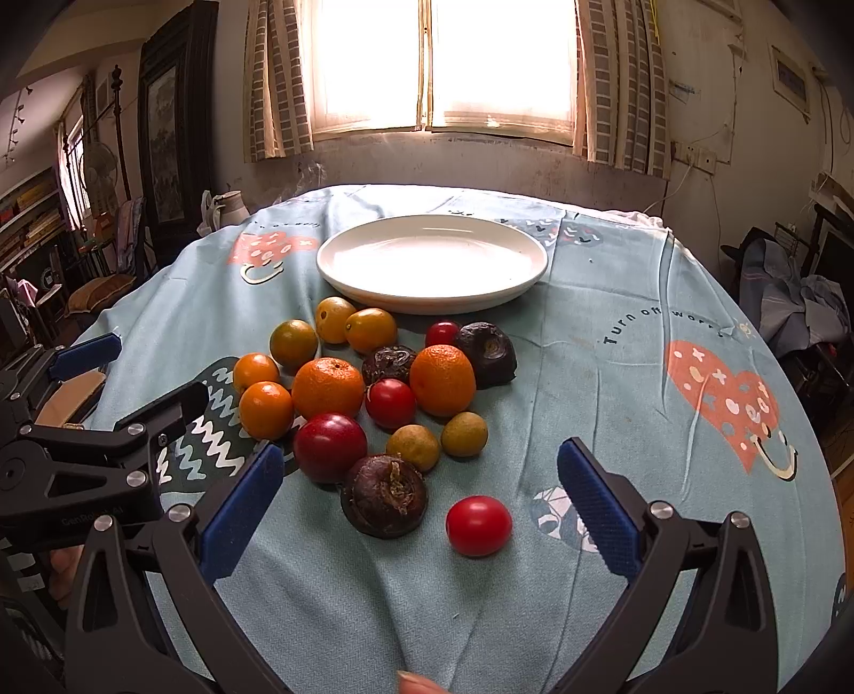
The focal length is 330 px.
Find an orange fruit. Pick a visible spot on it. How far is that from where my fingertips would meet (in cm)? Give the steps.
Where the fingertips would meet: at (426, 438), depth ≈ 12.9 cm
Orange fruit: at (443, 384), depth ≈ 19.2 cm
Ahead = object depth - fingertip depth = 19.2 - 12.9 = 6.3 cm
Right of the fingertips ≈ 1.1 cm
Down from the fingertips ≈ -1.5 cm
Total distance = √(ahead² + right² + down²) = √(6.3² + 1.1² + (-1.5)²) = 6.6 cm
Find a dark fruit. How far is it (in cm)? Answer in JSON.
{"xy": [384, 495], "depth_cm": 14.0}
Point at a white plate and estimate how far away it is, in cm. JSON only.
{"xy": [419, 263], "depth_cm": 37.6}
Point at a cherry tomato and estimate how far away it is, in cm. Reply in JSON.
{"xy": [479, 523], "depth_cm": 12.9}
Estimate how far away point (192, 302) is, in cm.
33.0
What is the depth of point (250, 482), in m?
0.081
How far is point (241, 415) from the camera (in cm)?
18.1
